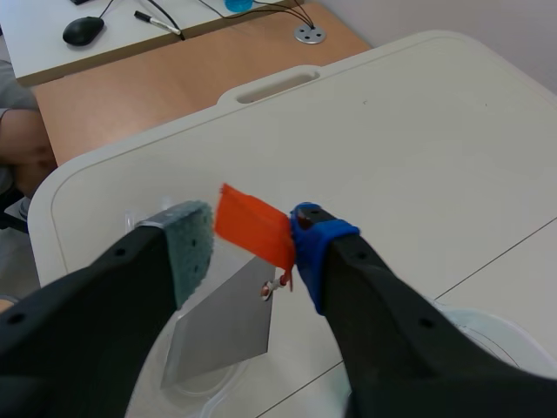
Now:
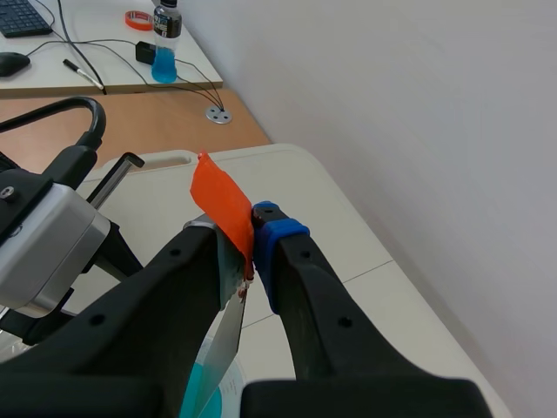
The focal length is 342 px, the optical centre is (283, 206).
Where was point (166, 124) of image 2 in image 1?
[256, 57]
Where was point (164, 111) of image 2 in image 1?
[249, 43]
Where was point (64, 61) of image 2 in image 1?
[135, 13]
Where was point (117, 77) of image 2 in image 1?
[191, 17]
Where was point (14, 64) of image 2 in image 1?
[90, 29]
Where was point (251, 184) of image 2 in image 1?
[403, 89]
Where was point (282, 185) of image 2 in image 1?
[444, 84]
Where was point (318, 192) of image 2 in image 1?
[495, 85]
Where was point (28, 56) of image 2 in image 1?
[101, 17]
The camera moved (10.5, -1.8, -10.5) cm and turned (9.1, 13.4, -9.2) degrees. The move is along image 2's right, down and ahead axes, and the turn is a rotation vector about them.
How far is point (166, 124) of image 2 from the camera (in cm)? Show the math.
Same point in image 1: (256, 57)
Lens distortion: small
Without the rotation = (256, 57) rotated by (-9.1, -13.4, 9.2) degrees = (197, 105)
Parallax in x = 197 - 166 = 31 px
Pixels from centre = 197 - 283 = -86 px
Depth = (focal length · move right - pixels from centre · move ahead) / parallax = (342 · 10.5 - (-86) · (-10.5)) / 31 = (3591 - 903) / 31 = 2688 / 31 = 86.7 cm
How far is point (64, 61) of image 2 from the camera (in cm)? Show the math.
Same point in image 1: (135, 13)
Lens distortion: small
Without the rotation = (135, 13) rotated by (-9.1, -13.4, 9.2) degrees = (78, 33)
Parallax in y = 33 - 61 = -28 px
Pixels from centre = 33 - 206 = -173 px
Depth = (focal length · move down - pixels from centre · move ahead) / parallax = (342 · (-1.8) - (-173) · (-10.5)) / (-28) = (-615.6 - 1816.5) / (-28) = -2432.1 / (-28) = 86.9 cm
